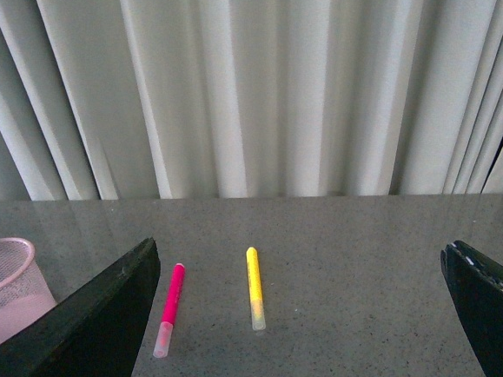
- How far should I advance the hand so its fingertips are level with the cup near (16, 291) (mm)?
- 165 millimeters.
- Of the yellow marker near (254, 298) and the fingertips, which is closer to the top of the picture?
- The fingertips.
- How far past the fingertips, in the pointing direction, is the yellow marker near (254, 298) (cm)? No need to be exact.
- 22 centimeters.
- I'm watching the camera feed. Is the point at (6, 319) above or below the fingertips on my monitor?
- Below.
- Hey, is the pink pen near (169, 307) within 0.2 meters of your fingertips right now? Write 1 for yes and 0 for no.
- 0
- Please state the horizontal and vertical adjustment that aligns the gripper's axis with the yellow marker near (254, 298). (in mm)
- 26 millimeters left / 288 millimeters down.
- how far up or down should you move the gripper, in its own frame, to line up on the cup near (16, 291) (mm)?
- 210 millimeters down.
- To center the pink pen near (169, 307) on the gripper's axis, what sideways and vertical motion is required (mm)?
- 129 millimeters left / 288 millimeters down.
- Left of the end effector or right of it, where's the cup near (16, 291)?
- Left.
